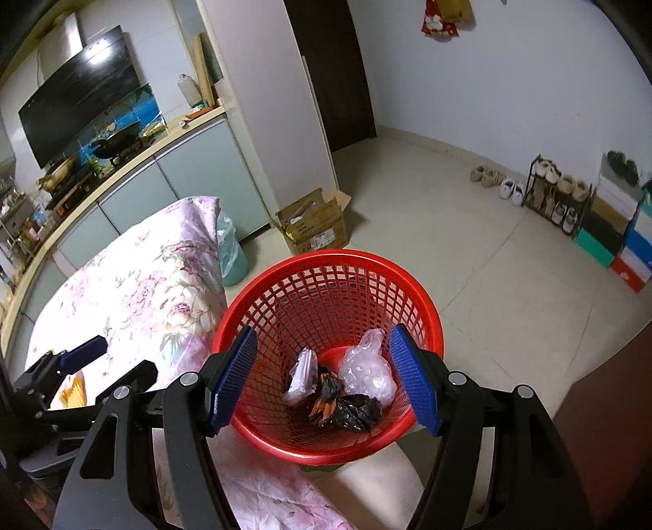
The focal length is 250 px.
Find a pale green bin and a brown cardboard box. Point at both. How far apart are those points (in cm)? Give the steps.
Pale green bin: at (232, 252), depth ≈ 110.0 cm
Brown cardboard box: at (316, 228), depth ≈ 106.3 cm
Difference in the image plane ≈ 39.8 cm
Depth difference = 110.0 - 106.3 = 3.7 cm
Total distance = sqrt(difference in the image plane^2 + depth difference^2) = sqrt(39.8^2 + 3.7^2) = 40.0 cm
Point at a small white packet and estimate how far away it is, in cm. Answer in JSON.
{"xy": [303, 375], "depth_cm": 27.6}
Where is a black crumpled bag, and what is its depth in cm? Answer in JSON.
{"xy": [354, 414], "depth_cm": 22.4}
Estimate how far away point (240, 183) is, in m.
1.19
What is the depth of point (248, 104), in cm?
75.3
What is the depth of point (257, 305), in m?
0.26
